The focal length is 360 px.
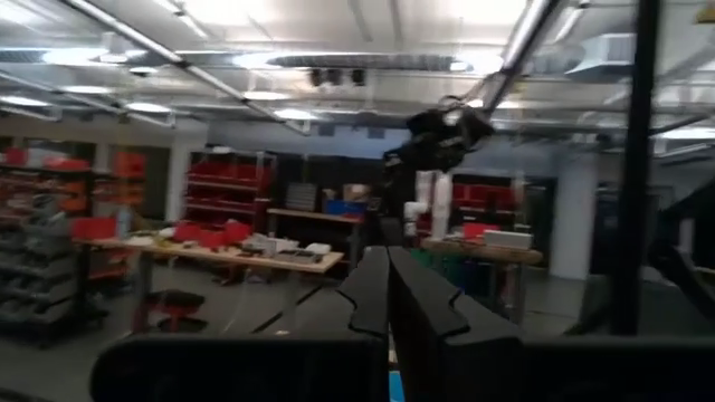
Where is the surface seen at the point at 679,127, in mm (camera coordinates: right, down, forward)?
(4162, -997, 4658)

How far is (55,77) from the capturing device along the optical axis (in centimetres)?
510.2

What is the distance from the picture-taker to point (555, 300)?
4.616 m

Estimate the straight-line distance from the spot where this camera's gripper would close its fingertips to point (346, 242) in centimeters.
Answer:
505.3

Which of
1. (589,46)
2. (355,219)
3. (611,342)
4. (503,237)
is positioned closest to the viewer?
(611,342)

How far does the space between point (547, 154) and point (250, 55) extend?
4336 millimetres

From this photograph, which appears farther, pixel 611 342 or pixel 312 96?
pixel 312 96

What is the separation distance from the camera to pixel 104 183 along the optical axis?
309.2 centimetres

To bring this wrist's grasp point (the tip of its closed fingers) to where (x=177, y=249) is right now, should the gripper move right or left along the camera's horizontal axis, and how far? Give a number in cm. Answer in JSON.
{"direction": "left", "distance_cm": 131.6}

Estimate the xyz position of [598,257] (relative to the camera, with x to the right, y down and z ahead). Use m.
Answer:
(3.414, 0.759, 5.139)

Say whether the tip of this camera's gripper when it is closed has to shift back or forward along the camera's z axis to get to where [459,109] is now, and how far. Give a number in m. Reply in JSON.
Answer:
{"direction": "forward", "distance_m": 0.609}

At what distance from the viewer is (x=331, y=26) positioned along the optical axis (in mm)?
3664

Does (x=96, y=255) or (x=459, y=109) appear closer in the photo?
(x=459, y=109)

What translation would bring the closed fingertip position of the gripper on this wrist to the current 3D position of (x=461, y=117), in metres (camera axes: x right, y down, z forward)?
(0.191, -0.190, 0.602)

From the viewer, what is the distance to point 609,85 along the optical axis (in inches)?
169.98

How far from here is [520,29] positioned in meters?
3.103

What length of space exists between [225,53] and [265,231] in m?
2.486

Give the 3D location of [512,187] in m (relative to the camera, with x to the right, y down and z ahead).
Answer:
(1.961, -0.224, 4.650)

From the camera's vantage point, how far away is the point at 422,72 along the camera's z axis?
4.059m

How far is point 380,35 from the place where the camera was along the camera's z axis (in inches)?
147.12

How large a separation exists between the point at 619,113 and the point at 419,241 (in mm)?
3986

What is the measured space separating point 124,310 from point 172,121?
3.330 meters

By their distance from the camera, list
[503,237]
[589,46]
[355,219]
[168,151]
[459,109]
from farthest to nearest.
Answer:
1. [168,151]
2. [355,219]
3. [589,46]
4. [503,237]
5. [459,109]

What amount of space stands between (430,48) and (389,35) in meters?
0.463

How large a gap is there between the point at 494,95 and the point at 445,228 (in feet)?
7.235

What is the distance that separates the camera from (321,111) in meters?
5.571

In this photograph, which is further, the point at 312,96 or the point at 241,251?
the point at 312,96
